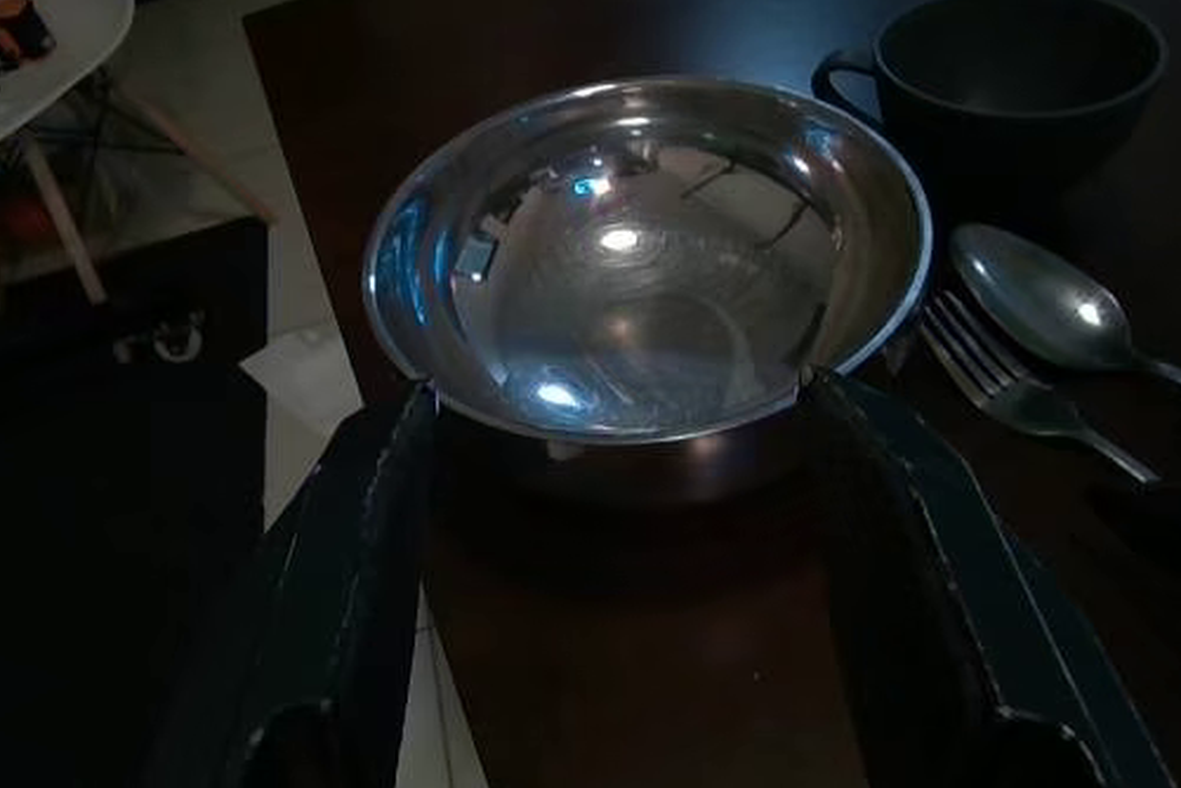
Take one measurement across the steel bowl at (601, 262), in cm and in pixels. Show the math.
Physical span ≈ 17.6 cm
Edge pixels: (363, 274), (930, 247)
Span in the image = √((930 − 363)² + (274 − 247)²) = 568 px
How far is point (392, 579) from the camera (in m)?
0.08
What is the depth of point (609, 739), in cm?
25.6
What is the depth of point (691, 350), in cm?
33.8
